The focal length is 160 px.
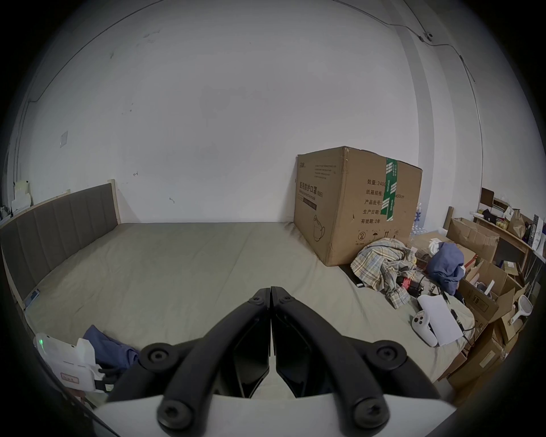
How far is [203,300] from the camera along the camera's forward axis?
1.426 feet

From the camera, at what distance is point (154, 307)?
0.360 metres

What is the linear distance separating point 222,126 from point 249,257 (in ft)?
2.887

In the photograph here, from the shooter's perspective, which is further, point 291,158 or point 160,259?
point 291,158

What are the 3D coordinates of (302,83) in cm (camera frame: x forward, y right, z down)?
(91.3, 21.5, -100.3)

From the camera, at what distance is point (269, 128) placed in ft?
3.313

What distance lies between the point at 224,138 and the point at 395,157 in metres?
1.506

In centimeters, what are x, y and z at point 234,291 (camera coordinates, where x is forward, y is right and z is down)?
(49.4, -13.0, 24.0)

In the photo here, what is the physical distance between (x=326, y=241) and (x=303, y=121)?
865mm

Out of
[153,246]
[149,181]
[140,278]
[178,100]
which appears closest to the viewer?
[140,278]

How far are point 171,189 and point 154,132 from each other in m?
0.473

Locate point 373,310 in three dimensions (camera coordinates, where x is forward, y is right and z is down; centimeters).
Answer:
(40.1, 32.4, 29.3)

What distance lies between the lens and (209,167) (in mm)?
1034

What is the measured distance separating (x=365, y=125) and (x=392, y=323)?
1378 millimetres

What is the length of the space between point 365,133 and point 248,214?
1176mm

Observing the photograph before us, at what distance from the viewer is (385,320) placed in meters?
0.352

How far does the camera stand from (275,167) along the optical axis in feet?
3.617

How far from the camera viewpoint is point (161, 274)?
515 millimetres

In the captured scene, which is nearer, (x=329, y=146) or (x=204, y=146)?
(x=204, y=146)

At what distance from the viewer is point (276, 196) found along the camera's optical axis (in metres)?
1.168

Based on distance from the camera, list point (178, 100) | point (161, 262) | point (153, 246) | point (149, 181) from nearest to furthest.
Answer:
point (161, 262)
point (153, 246)
point (178, 100)
point (149, 181)

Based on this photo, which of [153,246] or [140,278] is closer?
[140,278]

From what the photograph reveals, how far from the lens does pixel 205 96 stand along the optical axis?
86.4 centimetres
